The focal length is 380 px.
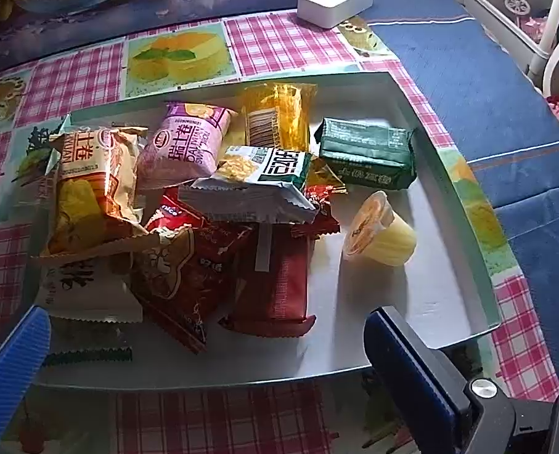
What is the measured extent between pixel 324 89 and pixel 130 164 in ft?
0.61

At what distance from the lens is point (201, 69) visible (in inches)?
13.97

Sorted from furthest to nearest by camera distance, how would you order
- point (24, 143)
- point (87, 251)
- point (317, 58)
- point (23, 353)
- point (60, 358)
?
point (317, 58)
point (24, 143)
point (60, 358)
point (87, 251)
point (23, 353)

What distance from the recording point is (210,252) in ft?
0.67

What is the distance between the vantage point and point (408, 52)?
380 millimetres

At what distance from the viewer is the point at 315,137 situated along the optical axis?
0.940 ft

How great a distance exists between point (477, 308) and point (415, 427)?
6.92 inches

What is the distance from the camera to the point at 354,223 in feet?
0.83

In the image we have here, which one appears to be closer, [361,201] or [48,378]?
[48,378]

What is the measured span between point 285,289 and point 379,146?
0.13 m

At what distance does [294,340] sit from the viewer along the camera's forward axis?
0.22 metres

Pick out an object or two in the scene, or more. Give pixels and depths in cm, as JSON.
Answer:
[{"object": "jelly cup", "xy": [379, 233], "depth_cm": 21.4}, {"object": "green pack", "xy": [367, 146], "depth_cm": 26.8}, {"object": "snacks", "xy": [198, 205], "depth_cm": 19.2}]

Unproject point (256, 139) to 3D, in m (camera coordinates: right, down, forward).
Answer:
(-0.015, -0.059, 0.251)

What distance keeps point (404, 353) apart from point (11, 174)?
353 millimetres

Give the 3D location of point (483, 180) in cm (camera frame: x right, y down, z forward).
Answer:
(17.8, -3.5, 29.1)

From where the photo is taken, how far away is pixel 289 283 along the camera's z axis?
214mm

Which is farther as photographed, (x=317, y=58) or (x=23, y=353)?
(x=317, y=58)

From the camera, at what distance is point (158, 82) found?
34.6cm
